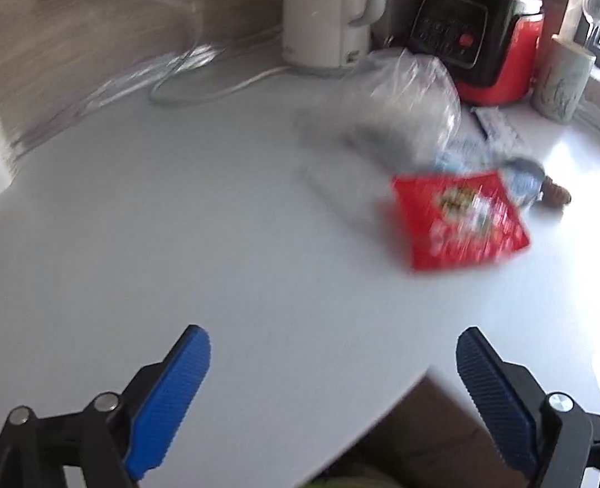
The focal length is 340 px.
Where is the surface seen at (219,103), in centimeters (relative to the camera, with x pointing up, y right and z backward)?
(19.4, -11.4, -44.2)

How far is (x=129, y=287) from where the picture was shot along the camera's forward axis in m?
0.259

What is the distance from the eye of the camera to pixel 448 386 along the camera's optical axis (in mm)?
204

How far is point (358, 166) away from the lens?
346 mm

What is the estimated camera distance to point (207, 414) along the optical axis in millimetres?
198

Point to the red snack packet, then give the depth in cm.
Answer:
[459, 224], 26.4 cm

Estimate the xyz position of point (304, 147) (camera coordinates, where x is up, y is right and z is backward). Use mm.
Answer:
(106, 4, -369)

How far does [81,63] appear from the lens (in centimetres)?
40.9

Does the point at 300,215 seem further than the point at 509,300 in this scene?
Yes

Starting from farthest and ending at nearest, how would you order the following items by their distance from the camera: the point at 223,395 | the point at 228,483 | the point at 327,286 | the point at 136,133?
the point at 136,133 > the point at 327,286 > the point at 223,395 > the point at 228,483

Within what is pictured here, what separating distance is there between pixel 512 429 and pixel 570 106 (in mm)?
586

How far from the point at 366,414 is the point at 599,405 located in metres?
0.198

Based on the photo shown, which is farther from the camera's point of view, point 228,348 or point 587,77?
point 587,77

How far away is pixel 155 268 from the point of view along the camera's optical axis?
271 mm

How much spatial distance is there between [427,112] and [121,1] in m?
0.484

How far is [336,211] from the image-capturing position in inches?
12.02

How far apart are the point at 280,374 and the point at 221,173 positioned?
8.46 inches

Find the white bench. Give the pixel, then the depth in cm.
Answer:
(172, 244), 28.7 cm

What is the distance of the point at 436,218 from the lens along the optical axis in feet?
0.875

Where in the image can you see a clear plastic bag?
(395, 110)
